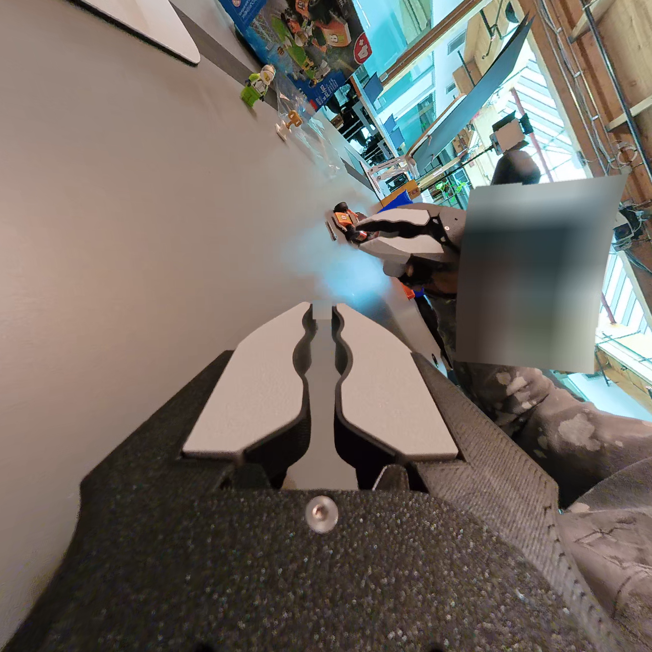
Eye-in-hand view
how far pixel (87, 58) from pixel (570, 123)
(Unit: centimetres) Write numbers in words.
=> five hundred seventy-six centimetres
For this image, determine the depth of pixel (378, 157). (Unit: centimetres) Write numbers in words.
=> four hundred seventy-six centimetres
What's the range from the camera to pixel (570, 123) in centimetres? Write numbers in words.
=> three hundred eighty-two centimetres
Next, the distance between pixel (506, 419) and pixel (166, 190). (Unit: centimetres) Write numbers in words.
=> fifty centimetres
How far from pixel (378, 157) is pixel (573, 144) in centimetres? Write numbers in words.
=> two hundred seventy-nine centimetres
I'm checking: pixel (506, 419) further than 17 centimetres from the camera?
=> yes
